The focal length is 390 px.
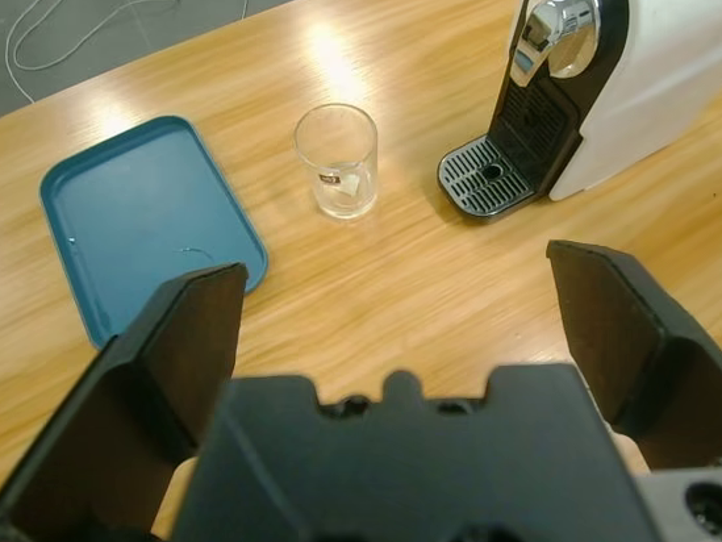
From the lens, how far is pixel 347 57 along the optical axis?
0.494 metres

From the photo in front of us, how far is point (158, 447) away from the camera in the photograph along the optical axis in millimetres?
83

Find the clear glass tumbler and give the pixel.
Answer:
[337,159]

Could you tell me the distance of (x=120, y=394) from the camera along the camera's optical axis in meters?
0.075

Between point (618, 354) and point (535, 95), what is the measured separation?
0.298 meters

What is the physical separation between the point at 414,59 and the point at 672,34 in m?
0.303

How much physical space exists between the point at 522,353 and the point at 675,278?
6.86 inches

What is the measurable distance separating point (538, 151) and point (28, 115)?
0.567 m

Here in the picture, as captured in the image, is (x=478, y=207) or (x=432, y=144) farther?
(x=432, y=144)

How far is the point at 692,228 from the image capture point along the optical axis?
0.377 m

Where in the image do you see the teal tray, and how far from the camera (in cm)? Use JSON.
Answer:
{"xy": [146, 234], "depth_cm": 41.2}

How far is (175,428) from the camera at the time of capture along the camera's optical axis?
0.278 ft

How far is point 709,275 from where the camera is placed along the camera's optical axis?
0.356 metres

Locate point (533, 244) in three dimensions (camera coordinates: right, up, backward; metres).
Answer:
(0.173, 0.027, -0.382)

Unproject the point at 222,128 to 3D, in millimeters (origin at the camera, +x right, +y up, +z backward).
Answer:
(-154, 160, -462)

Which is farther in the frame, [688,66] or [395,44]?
[395,44]

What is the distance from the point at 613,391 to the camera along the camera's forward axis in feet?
0.269

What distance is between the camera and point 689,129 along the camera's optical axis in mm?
424

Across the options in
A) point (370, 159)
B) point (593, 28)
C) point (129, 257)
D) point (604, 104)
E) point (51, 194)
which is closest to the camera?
point (593, 28)
